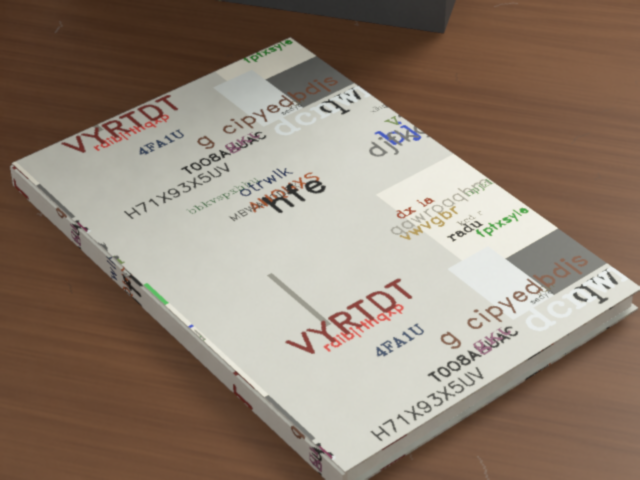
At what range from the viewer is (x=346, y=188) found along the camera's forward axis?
2.125 ft

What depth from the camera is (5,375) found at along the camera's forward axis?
23.10 inches

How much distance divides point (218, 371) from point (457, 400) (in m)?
0.084

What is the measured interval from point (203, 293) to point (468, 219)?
106 mm

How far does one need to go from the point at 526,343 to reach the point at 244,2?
0.251m

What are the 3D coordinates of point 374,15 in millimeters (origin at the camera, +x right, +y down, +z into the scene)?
(24, -99, 748)

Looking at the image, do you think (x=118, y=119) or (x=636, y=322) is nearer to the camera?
(x=636, y=322)

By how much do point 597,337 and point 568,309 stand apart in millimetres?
16

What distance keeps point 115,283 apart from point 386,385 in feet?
0.381

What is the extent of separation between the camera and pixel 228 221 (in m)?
0.633

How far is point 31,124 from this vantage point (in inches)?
27.37

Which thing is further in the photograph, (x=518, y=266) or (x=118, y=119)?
(x=118, y=119)

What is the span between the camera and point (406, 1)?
739 mm

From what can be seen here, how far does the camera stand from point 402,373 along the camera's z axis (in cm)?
57.3

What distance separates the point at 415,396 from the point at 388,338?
0.029 m

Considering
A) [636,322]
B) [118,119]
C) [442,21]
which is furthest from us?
[442,21]

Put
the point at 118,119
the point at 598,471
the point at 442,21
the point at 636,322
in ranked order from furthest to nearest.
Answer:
the point at 442,21, the point at 118,119, the point at 636,322, the point at 598,471

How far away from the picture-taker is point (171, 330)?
601mm

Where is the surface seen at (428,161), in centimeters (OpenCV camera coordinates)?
(4.2, -3.1, 66.1)

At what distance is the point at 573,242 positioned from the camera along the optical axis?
2.049ft

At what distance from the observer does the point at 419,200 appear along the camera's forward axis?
2.108 ft

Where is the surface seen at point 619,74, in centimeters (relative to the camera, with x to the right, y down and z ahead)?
(12.8, -7.1, 72.4)
